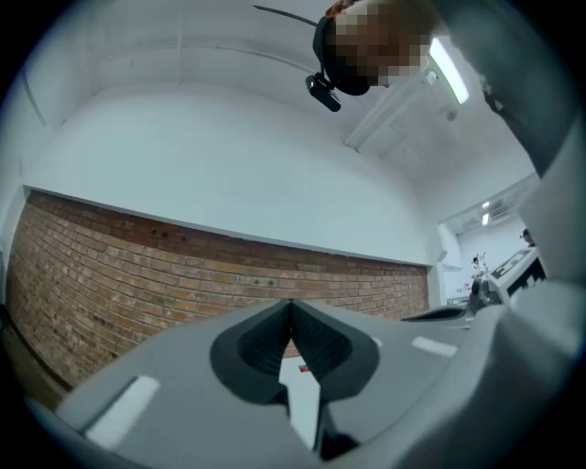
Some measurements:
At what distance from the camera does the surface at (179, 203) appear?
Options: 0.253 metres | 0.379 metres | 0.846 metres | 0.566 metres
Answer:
0.566 metres
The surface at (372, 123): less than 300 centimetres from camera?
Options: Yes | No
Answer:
Yes
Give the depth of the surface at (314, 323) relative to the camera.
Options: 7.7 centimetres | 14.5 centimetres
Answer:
7.7 centimetres
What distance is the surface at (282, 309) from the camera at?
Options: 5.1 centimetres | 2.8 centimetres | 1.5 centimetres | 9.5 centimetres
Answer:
9.5 centimetres
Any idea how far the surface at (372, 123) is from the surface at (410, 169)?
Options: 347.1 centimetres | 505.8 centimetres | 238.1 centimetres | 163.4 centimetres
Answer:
163.4 centimetres
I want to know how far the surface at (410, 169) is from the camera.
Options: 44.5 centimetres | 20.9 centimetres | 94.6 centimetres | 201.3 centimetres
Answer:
201.3 centimetres
